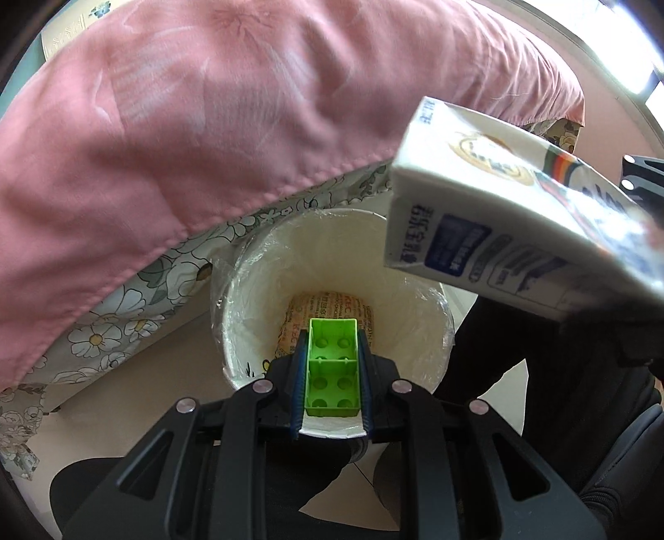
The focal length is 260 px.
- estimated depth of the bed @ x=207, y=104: 3.4 inches
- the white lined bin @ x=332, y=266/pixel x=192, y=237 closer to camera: pixel x=192, y=237
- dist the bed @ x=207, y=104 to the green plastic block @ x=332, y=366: 5.1 inches
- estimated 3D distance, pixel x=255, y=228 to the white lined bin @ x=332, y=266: 7.3 inches
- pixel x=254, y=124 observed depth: 4.3 inches
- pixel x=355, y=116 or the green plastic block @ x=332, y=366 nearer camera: the green plastic block @ x=332, y=366
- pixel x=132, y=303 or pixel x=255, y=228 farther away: pixel x=255, y=228
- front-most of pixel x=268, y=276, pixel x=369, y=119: pixel x=369, y=119
